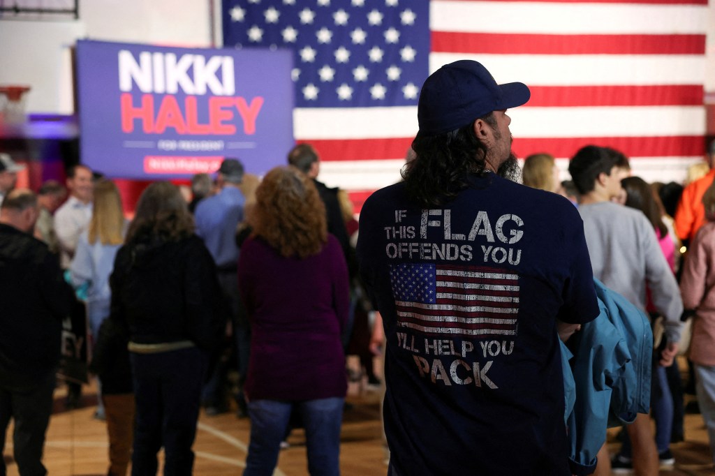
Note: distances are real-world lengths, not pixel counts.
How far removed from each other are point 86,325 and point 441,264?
12.1 ft

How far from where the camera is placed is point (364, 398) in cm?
699

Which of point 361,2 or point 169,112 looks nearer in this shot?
point 169,112

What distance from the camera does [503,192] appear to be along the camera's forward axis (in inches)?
73.0

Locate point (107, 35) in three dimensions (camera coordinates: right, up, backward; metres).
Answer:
(-2.73, 2.22, -9.48)

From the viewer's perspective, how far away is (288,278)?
3.57m

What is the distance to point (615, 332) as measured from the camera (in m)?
2.33

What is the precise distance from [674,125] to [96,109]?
663cm

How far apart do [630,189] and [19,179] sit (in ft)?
23.4

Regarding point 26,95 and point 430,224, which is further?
point 26,95

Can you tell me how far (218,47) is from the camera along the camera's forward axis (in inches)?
332

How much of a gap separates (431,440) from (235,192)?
15.5ft

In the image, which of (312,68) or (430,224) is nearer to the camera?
(430,224)

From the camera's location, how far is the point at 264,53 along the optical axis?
27.6 feet

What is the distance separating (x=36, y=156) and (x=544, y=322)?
8920 mm

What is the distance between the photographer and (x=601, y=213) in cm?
392

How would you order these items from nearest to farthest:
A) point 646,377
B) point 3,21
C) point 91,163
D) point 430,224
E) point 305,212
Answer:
point 430,224 < point 646,377 < point 305,212 < point 91,163 < point 3,21

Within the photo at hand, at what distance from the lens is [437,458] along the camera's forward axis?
1.93 meters

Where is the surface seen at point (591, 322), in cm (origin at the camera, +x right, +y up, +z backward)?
(62, -23, -231)

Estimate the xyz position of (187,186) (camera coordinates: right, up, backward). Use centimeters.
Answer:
(-190, 58, -970)

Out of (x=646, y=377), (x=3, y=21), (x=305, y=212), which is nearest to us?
(x=646, y=377)

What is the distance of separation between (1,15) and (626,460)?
24.8 feet

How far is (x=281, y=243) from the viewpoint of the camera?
3598mm
